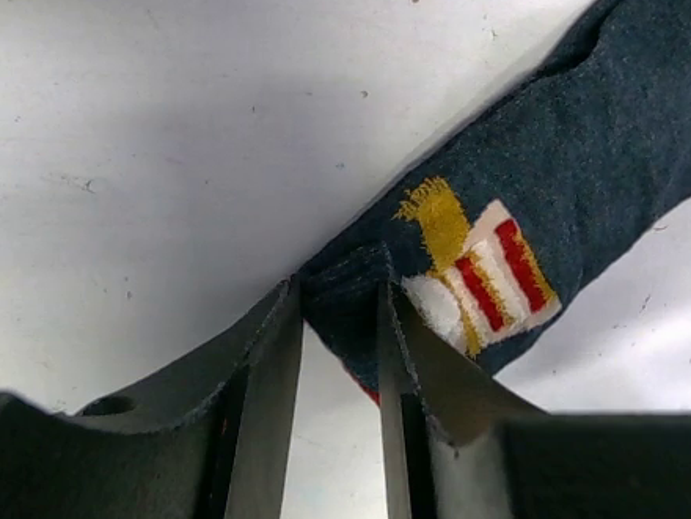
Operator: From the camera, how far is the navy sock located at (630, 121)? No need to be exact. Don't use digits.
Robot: sixteen centimetres
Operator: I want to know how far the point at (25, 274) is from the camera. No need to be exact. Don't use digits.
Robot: twelve centimetres
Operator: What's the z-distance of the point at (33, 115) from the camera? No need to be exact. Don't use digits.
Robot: ten centimetres
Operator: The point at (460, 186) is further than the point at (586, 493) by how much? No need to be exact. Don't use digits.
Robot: twelve centimetres
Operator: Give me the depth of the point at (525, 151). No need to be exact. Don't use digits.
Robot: fifteen centimetres
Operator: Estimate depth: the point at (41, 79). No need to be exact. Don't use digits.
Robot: ten centimetres
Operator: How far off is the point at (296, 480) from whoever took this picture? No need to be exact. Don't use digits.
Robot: nineteen centimetres
